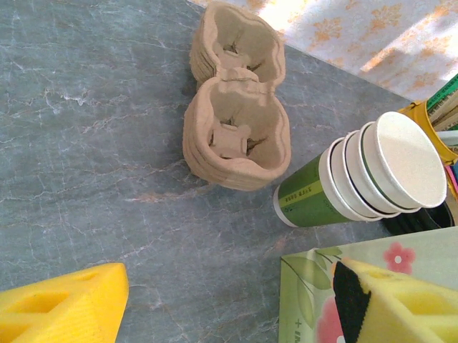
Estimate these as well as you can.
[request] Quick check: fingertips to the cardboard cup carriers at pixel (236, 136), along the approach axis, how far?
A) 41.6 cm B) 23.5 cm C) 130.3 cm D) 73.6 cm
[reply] B) 23.5 cm
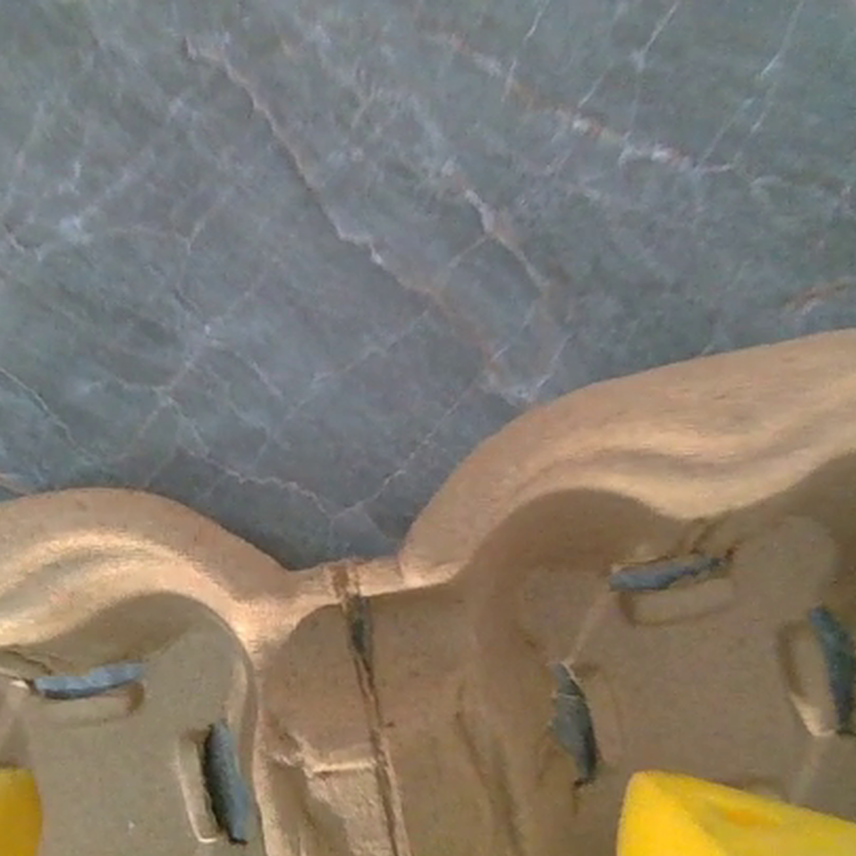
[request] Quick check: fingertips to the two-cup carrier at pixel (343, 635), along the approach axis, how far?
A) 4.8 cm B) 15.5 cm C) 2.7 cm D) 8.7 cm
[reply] C) 2.7 cm
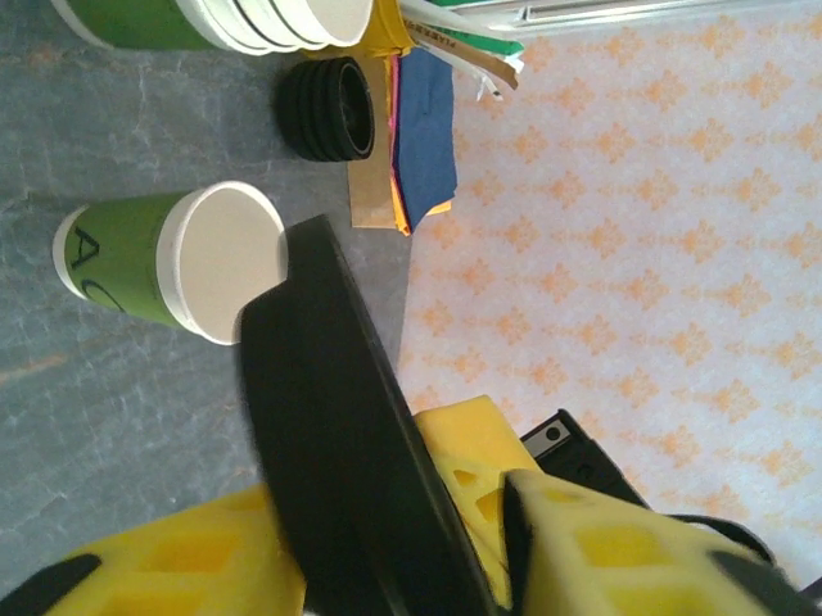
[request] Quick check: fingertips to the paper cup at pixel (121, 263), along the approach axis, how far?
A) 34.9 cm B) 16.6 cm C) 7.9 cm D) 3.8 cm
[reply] B) 16.6 cm
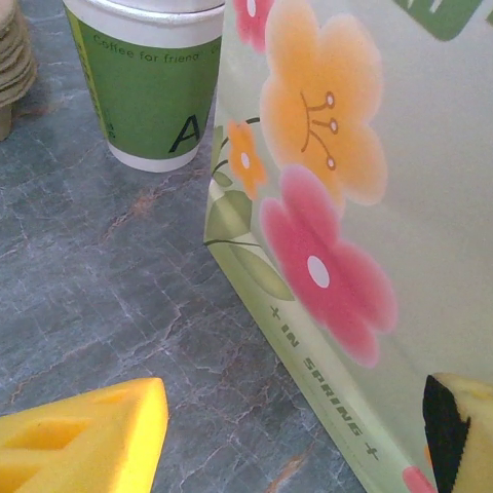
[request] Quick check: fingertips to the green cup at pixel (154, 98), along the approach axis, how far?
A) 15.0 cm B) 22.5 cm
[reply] A) 15.0 cm
